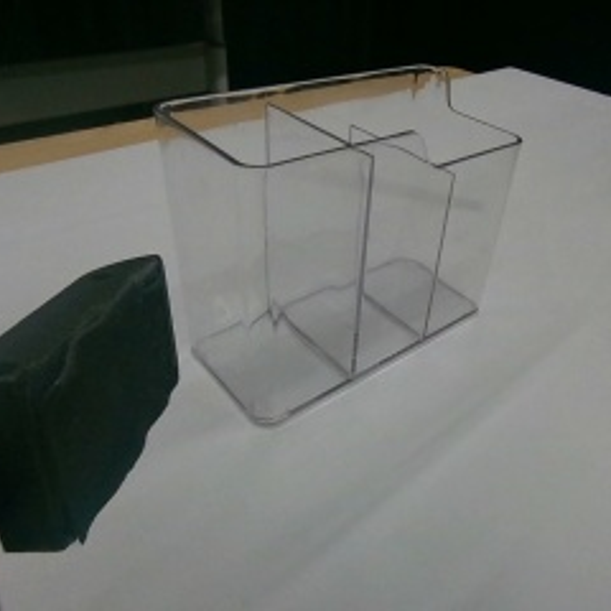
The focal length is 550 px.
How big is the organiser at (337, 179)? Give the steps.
Physical size ≈ 13.1 cm
Opposite edges: (180, 268), (500, 222)
Size in the image = sqrt((500 - 180)^2 + (268 - 222)^2) = 323 px
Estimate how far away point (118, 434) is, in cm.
8.2
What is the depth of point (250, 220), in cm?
15.1
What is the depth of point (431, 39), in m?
1.48
